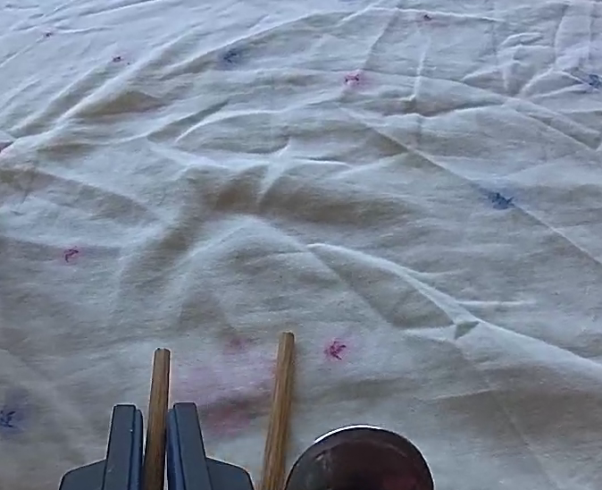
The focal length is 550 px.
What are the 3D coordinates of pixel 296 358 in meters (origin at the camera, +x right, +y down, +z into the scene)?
(-0.001, 0.030, 0.147)

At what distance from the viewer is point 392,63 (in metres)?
0.232

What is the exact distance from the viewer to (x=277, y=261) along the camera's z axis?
0.551ft

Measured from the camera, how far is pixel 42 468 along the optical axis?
12.7 cm

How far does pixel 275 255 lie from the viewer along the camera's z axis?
16.9 cm

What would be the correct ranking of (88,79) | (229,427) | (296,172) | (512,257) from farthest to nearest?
(88,79)
(296,172)
(512,257)
(229,427)

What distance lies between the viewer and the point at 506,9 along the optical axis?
0.263 m

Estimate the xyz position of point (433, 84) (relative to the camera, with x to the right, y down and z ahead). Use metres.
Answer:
(0.058, -0.066, 0.221)

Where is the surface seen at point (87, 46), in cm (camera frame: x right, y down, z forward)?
(-10.8, -10.8, 26.4)

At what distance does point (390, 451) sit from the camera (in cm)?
11.6

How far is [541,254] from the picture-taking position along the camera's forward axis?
0.165m

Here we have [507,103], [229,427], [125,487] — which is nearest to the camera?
[125,487]

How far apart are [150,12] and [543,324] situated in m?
0.250

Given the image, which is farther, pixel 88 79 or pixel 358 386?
pixel 88 79

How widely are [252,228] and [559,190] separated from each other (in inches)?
4.35

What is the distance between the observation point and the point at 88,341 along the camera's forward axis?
0.152m

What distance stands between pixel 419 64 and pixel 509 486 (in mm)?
173

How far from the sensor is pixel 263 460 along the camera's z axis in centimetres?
13.0

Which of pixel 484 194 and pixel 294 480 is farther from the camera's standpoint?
pixel 484 194

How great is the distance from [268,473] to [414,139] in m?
0.128

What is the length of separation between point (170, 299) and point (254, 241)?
0.032 meters

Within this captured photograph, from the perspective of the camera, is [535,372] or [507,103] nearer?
[535,372]

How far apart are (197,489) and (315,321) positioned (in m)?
0.079
